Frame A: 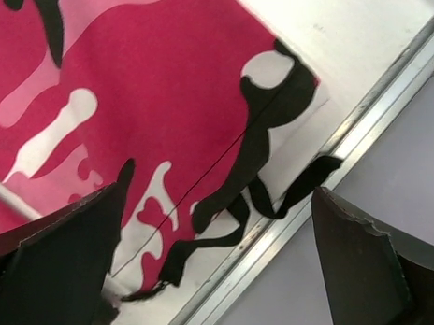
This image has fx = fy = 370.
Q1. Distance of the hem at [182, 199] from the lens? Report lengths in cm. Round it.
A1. The camera is 23 cm from the hem at [182, 199].

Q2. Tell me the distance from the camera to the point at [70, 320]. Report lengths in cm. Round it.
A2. I'd estimate 11 cm.

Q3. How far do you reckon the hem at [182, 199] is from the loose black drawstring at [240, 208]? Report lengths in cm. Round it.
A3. That's roughly 4 cm.

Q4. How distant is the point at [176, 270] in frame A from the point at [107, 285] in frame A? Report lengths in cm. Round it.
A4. roughly 5 cm

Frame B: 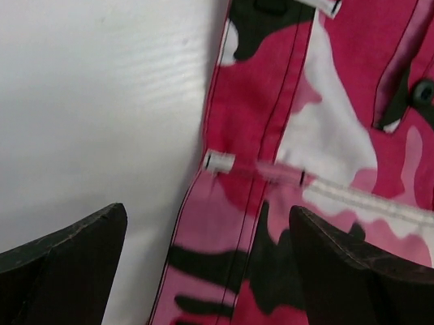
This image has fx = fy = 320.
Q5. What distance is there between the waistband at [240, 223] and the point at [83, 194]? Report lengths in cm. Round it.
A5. The distance is about 9 cm.

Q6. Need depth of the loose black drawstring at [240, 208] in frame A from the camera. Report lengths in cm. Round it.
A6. 23 cm or so.

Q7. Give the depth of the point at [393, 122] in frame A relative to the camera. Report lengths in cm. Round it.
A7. Looks like 23 cm.

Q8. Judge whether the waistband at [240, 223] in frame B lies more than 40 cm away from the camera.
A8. nope

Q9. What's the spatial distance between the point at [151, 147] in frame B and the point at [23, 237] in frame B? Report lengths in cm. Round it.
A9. About 8 cm.

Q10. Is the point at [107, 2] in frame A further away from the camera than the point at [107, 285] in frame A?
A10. nope

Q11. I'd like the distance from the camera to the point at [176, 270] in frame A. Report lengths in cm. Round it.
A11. Maybe 23 cm.

